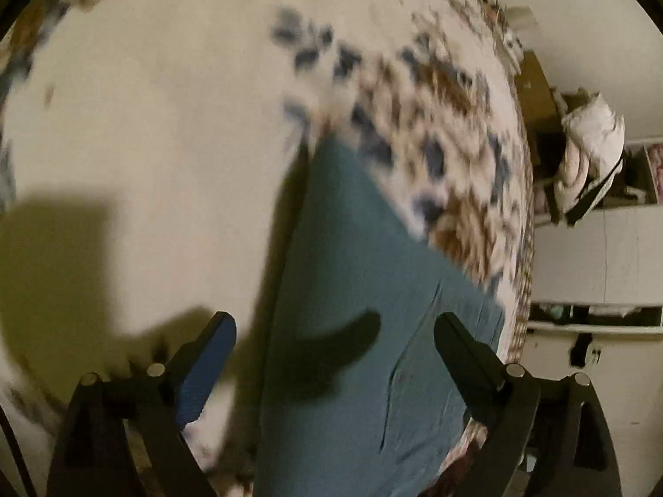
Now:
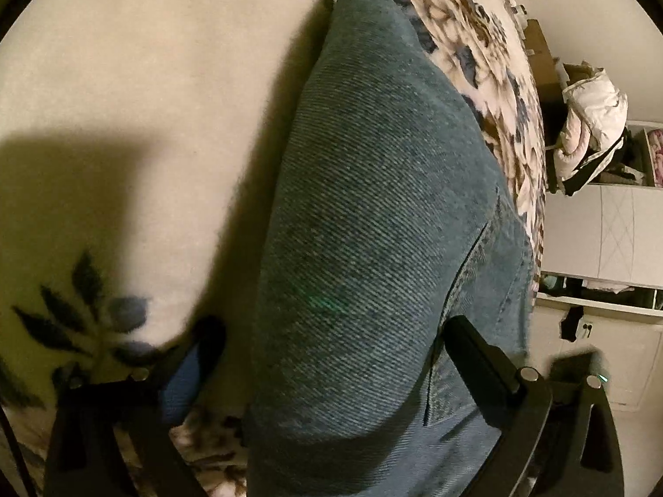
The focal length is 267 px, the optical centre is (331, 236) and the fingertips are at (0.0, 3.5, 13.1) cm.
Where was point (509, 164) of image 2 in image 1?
[474, 238]
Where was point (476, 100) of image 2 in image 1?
[437, 196]
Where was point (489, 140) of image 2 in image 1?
[453, 221]
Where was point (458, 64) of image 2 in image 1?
[422, 164]
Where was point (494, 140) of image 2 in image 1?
[458, 221]
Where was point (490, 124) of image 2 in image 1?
[453, 209]
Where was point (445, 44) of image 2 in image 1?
[411, 146]
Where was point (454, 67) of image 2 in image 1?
[415, 175]
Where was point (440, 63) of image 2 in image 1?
[399, 180]
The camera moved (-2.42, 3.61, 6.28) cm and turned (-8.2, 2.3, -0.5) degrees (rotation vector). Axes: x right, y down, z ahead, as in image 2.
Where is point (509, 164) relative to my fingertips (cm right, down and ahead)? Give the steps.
In image 1: (474, 238)
Lens distortion: too large to triangulate
Depth by eye ≈ 23.8 cm
Right of the camera ≈ 19.5 cm
Down from the camera ≈ -7.8 cm
From the fingertips = (right, down, depth) − fingertips = (19.5, -7.8, 23.8) − (0.0, 3.5, 13.1) = (19.5, -11.3, 10.7) cm
Would closing now pinch that exact spot? no
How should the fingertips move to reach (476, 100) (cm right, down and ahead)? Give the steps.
In image 1: (437, 196)
Lens distortion: too large to triangulate
Depth by eye ≈ 18.5 cm
Right of the camera ≈ 12.6 cm
Down from the camera ≈ -11.7 cm
From the fingertips = (right, down, depth) − fingertips = (12.6, -11.7, 18.5) − (0.0, 3.5, 13.1) = (12.6, -15.2, 5.4) cm
Would closing now pinch that exact spot? no
